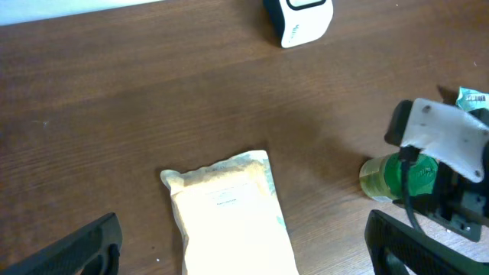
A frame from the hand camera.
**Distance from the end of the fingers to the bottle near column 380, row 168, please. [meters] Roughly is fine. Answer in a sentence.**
The bottle near column 380, row 168 is located 0.30 m from the end effector's fingertips.

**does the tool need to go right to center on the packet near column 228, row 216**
No.

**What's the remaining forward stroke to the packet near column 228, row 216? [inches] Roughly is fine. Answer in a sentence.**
Projected onto the approach axis, the distance from the fingertips to the packet near column 228, row 216 comes to 7 in.

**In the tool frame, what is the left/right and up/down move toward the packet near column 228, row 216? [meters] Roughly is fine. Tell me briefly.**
It's 0.02 m left and 0.16 m down.

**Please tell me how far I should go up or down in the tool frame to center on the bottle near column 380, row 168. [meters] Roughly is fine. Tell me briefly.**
Go 0.11 m down.

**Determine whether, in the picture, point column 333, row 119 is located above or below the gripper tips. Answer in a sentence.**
In the picture, point column 333, row 119 is above the gripper tips.

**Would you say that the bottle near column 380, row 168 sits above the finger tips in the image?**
Yes.

